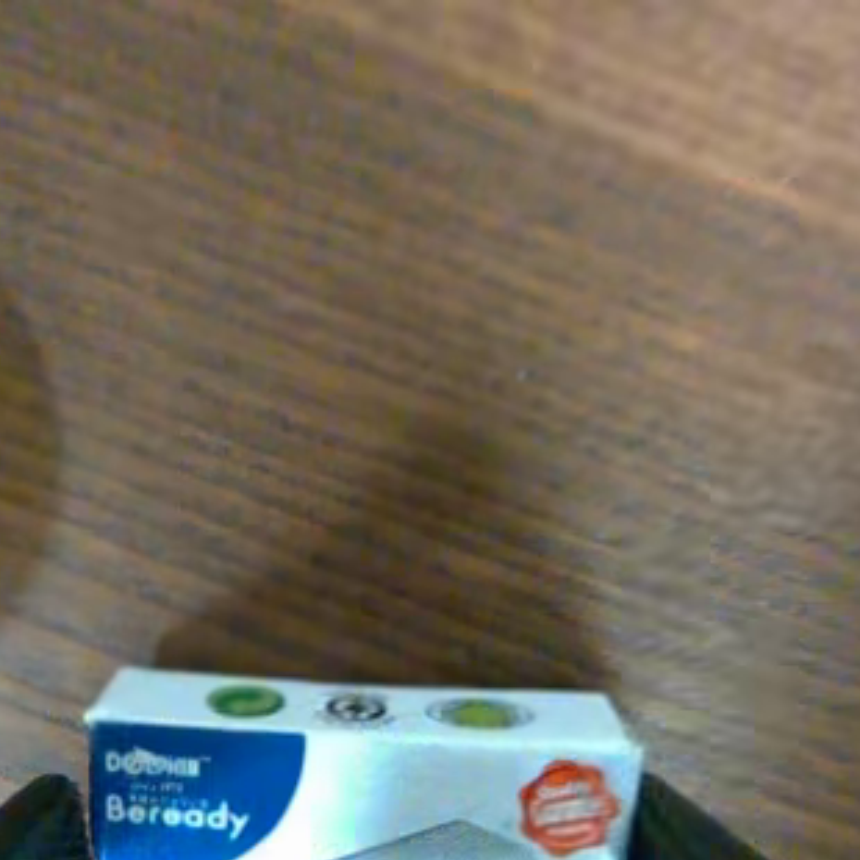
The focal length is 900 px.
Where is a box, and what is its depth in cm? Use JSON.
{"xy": [359, 836], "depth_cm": 8.3}
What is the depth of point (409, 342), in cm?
9.4
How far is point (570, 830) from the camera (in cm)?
8.2
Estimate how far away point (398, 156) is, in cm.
9.2
